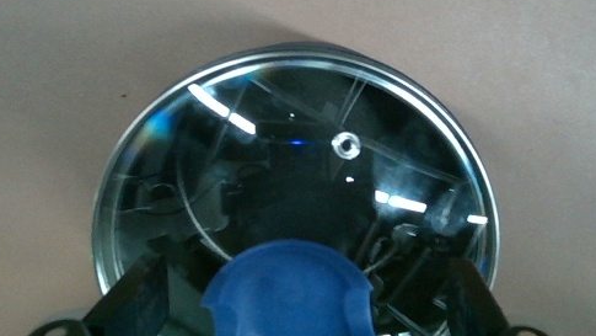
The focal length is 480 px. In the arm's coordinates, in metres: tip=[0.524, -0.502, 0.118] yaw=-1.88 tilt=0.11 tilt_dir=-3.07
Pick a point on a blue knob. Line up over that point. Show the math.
Blue knob: at (291, 314)
Where the gripper would land: (308, 285)
Error right in the image ≈ -0.005 m
Error up in the image ≈ -0.007 m
Image right, in the arm's axes = (cos(yaw), sin(yaw)) = (cos(-1.88), sin(-1.88)) = (-0.304, -0.953)
Image up, in the arm's axes = (-sin(yaw), cos(yaw)) = (0.953, -0.304)
Move = error right * image right + error up * image up = -0.005 * (-0.304, -0.953) + (-0.007) * (0.953, -0.304) = (-0.005, 0.007) m
Target = tip + move = (0.524, -0.502) + (-0.005, 0.007) = (0.519, -0.495) m
Distance to move = sqrt((-0.005)^2 + 0.007^2) = 0.009 m
Lined up already (within 0.02 m)? 0.009 < 0.02, so yes
